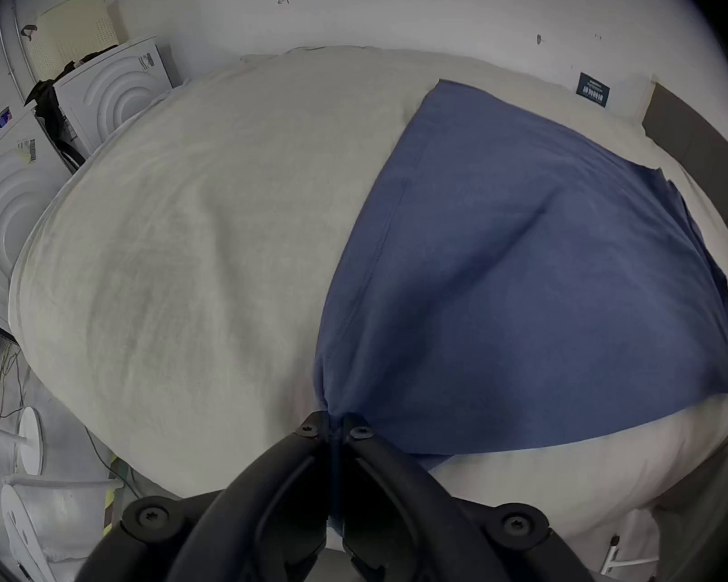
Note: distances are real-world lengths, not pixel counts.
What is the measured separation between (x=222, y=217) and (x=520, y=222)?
0.219 meters

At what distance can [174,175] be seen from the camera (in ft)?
0.695

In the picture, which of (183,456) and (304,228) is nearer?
(183,456)

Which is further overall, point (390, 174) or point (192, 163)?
point (192, 163)

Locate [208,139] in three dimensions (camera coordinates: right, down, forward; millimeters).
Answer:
(-190, -194, 248)

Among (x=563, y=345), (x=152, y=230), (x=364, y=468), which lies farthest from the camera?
(x=152, y=230)

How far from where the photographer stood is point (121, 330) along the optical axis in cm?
12.5

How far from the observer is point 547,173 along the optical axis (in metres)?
0.190

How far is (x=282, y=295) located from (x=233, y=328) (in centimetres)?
3.3

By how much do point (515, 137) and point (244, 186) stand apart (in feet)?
0.922

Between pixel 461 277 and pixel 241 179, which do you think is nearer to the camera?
pixel 461 277

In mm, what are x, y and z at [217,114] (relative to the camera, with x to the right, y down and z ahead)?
(-219, -280, 296)

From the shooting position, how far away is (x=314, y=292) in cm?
13.6

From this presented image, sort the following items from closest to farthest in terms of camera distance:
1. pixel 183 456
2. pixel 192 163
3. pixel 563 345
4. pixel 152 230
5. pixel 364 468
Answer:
pixel 364 468
pixel 183 456
pixel 563 345
pixel 152 230
pixel 192 163

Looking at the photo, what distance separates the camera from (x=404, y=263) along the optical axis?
142 millimetres

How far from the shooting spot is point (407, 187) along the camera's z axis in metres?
0.178

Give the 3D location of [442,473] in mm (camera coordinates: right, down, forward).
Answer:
(40, 86, 100)

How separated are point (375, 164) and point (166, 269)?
18.1cm

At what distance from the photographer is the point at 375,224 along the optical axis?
0.160m

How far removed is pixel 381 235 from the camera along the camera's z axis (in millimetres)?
155

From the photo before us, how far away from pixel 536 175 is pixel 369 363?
220 millimetres

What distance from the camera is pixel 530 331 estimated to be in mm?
126

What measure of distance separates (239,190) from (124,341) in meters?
0.147
